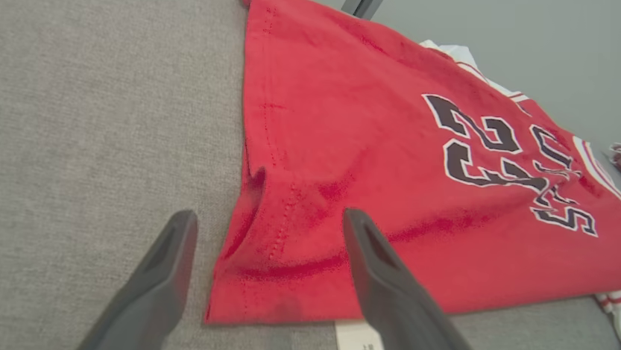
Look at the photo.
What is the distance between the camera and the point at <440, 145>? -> 249 mm
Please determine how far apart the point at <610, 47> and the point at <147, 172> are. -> 1040 mm
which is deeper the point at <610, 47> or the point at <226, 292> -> the point at <610, 47>
